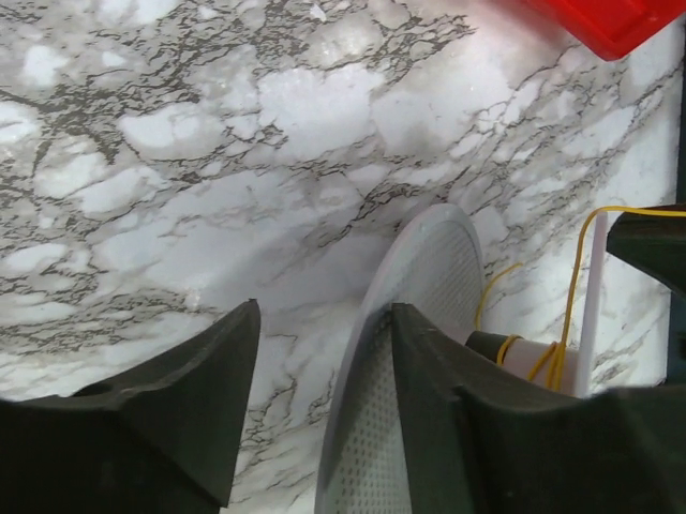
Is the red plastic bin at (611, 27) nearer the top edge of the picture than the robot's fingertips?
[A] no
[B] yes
B

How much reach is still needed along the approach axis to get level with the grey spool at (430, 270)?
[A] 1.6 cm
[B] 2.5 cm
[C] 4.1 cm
C

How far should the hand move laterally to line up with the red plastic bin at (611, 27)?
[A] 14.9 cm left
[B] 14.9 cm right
B

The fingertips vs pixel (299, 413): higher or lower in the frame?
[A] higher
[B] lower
A

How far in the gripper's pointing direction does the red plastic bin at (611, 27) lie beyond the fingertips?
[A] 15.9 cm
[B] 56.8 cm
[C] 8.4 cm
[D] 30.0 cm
A

